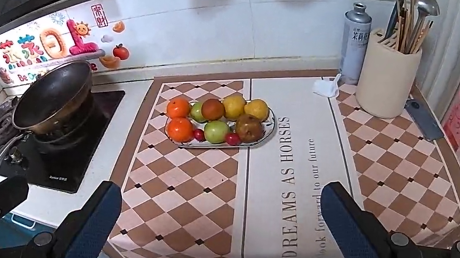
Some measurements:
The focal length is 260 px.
(1) Which direction, right or left, would the smartphone need to go to end up on the other side of the small red fruit seen at 199,135 as seen by the camera?
Solution: Left
(2) Suppose a robot drags the smartphone a little to the left. Relative to the image, is that away from the centre or toward the centre?
Solution: Toward the centre
(3) Imagine showing someone this image flipped left-to-right; which object would they see farther right, the small red fruit seen at 199,135 or the lettered strip?
Solution: The small red fruit
